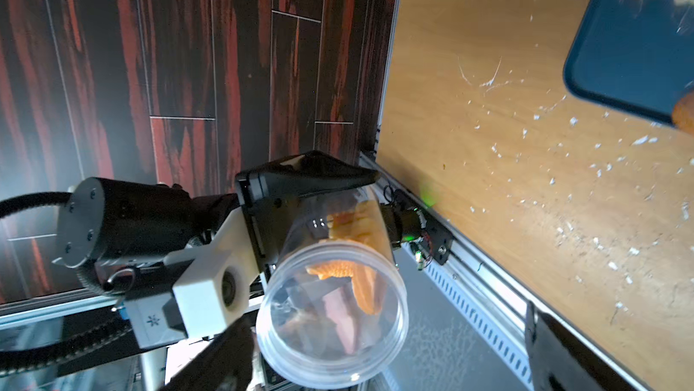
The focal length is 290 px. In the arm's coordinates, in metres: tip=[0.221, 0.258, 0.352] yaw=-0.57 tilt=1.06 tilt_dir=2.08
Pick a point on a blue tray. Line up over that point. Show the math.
Blue tray: pixel (632, 65)
Spot straight below the gripper: (688, 216)
Error right in the picture ≈ -0.048 m
Error up in the picture ≈ 0.146 m
Picture right, in the arm's axes = (cos(yaw), sin(yaw)) = (cos(-0.57), sin(-0.57)) = (0.842, -0.540)
Picture up, in the arm's axes = (-sin(yaw), cos(yaw)) = (0.540, 0.842)
Move = error right × picture right + error up × picture up = -0.048 × (0.842, -0.540) + 0.146 × (0.540, 0.842) = (0.038, 0.149) m
New position = tip + move = (0.221, 0.258) + (0.038, 0.149) = (0.259, 0.407) m
Distance to move = √(0.038² + 0.149²) = 0.154 m
Lined up already (within 0.02 m)? 0.154 ≥ 0.02, so no
